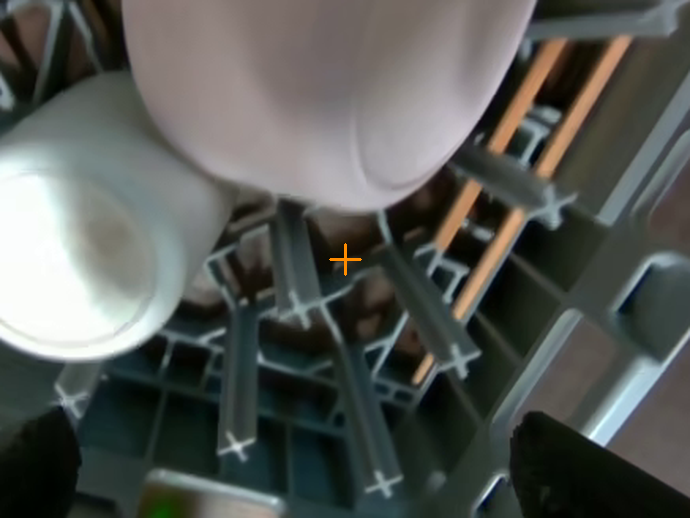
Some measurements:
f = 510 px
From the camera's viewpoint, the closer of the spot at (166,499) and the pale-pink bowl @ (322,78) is the pale-pink bowl @ (322,78).
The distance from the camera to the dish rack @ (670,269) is 170 mm.
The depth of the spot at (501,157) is 176 mm.
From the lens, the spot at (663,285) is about 172 mm away.
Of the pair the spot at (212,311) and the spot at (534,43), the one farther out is the spot at (212,311).
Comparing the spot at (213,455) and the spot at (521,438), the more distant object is the spot at (213,455).
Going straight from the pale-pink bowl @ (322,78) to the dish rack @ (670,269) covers 134 mm.
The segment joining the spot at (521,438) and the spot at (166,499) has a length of 153 mm.
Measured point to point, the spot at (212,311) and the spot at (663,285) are 175 mm apart.
